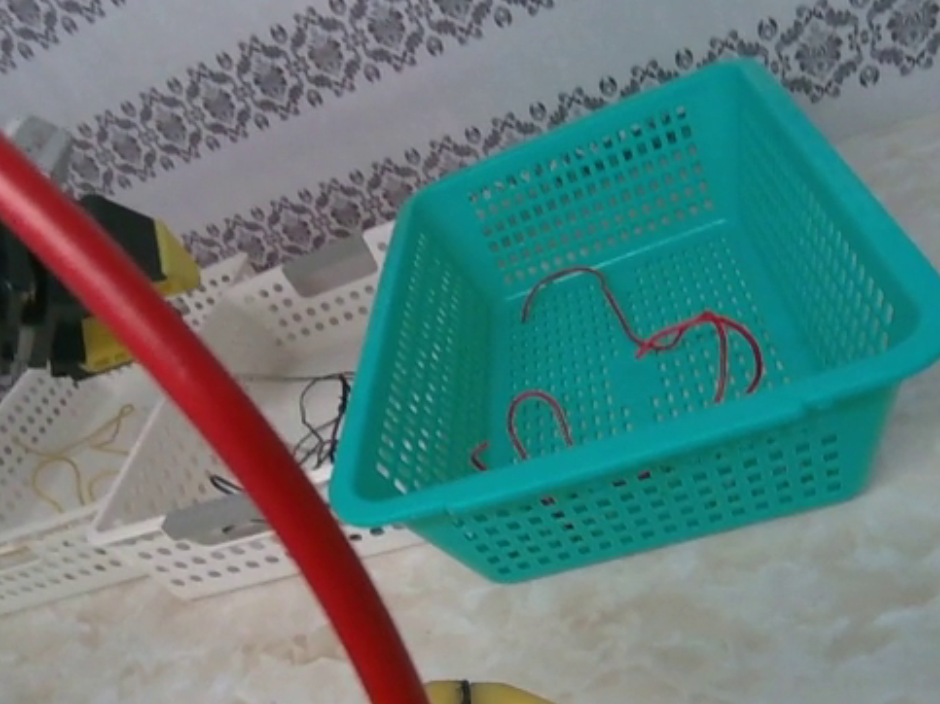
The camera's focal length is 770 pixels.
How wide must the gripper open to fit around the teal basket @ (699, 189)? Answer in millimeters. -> 262
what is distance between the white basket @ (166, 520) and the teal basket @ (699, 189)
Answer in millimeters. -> 424
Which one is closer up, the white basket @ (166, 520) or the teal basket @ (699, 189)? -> white basket
